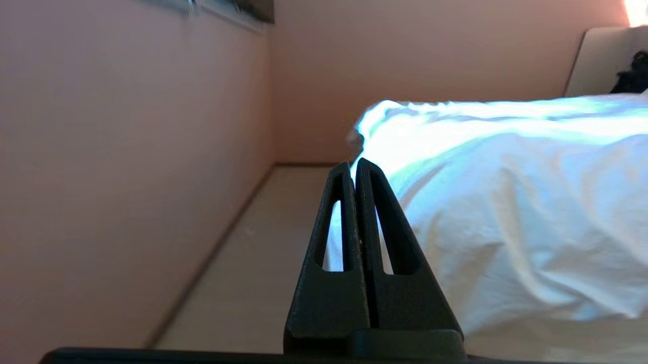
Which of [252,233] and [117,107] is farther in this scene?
[252,233]

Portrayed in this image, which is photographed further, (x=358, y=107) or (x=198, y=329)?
(x=358, y=107)

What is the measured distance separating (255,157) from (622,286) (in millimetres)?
2116

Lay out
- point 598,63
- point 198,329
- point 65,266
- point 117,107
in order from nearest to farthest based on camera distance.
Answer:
1. point 65,266
2. point 117,107
3. point 198,329
4. point 598,63

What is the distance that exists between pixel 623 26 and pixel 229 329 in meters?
3.59

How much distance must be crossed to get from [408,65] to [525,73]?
1.00 meters

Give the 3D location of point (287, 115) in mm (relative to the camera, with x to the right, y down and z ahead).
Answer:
(-332, -628, 2900)

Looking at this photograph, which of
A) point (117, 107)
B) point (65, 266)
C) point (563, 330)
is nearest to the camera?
point (563, 330)

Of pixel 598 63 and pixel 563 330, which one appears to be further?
pixel 598 63

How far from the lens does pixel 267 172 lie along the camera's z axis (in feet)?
8.55

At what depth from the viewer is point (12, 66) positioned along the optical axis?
609 millimetres

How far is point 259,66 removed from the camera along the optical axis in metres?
2.44

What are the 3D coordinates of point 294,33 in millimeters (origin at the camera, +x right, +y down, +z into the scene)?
(-246, -1231, 2633)

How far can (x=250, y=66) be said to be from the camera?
2.20m

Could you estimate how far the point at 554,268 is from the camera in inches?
18.26

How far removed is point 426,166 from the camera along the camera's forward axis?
573 mm

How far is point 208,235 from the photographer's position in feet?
4.86

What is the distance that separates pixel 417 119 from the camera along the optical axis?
106.0 cm

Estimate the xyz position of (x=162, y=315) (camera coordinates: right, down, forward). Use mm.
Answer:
(-547, 433, 1093)

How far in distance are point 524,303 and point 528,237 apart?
9.7cm

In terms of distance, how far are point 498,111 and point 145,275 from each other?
5.100 feet

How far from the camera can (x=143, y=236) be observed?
995 millimetres

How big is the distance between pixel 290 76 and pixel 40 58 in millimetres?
2226
